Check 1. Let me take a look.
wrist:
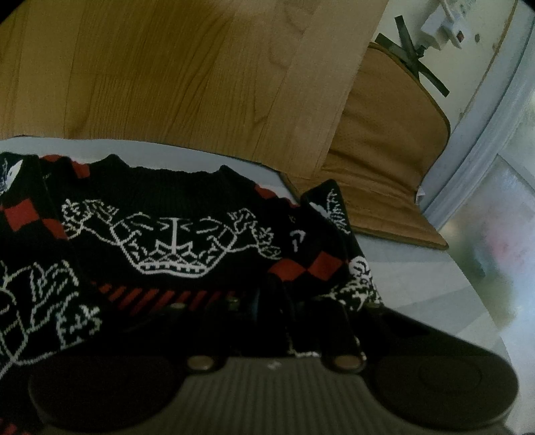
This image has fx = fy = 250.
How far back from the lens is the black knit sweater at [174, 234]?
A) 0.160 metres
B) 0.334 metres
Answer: A) 0.160 metres
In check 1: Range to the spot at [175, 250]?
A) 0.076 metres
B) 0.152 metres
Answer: B) 0.152 metres
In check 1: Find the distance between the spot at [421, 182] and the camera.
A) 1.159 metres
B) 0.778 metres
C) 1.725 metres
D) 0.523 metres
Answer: D) 0.523 metres
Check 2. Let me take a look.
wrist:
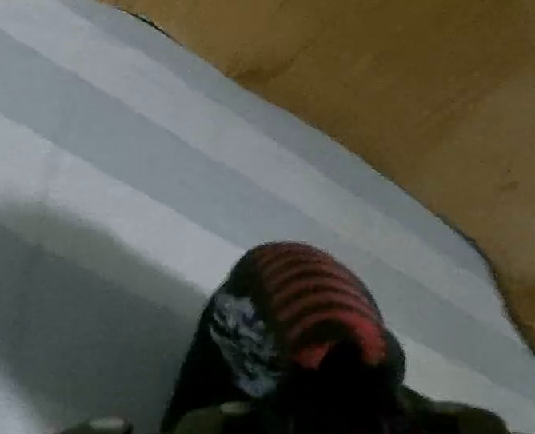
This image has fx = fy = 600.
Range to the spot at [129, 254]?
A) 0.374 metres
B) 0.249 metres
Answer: B) 0.249 metres
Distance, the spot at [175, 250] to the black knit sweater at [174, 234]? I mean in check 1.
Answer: 0.014 metres
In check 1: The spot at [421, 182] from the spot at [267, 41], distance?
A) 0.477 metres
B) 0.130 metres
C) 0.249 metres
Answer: A) 0.477 metres
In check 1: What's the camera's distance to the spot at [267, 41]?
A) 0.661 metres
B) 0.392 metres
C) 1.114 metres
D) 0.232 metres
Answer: D) 0.232 metres
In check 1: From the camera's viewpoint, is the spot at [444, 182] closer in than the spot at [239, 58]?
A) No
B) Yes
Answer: A) No
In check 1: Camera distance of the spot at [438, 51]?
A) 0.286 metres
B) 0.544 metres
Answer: A) 0.286 metres
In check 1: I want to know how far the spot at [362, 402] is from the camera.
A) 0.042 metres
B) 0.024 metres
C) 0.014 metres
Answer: A) 0.042 metres
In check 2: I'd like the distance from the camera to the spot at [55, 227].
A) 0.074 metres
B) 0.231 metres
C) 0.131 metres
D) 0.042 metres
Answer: B) 0.231 metres
